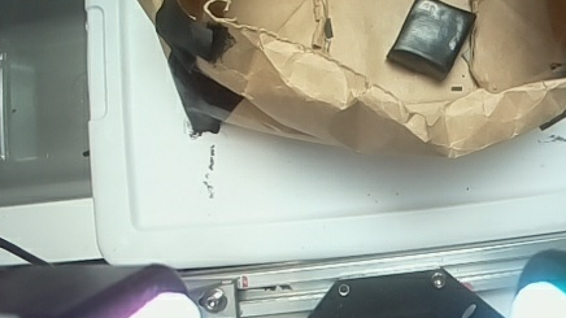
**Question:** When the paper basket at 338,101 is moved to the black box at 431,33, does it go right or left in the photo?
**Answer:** right

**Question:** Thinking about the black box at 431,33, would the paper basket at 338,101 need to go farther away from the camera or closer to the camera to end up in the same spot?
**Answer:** farther

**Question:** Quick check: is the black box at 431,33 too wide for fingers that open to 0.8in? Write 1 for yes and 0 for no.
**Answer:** 1

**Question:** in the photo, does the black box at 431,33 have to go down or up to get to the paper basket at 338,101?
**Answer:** down

